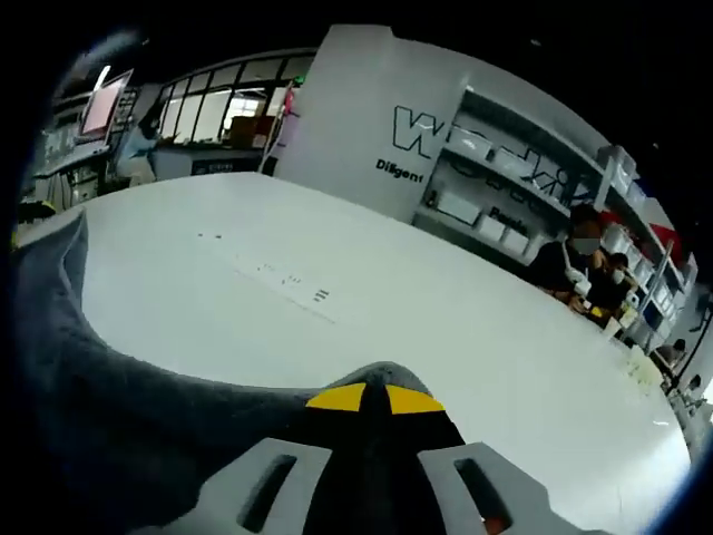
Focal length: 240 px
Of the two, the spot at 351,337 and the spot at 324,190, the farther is the spot at 324,190.
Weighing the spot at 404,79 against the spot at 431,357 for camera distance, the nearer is the spot at 431,357.
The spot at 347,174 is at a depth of 2.37 m.
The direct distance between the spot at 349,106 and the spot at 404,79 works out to 0.68 m.
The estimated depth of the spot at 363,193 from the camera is 2.43 m.
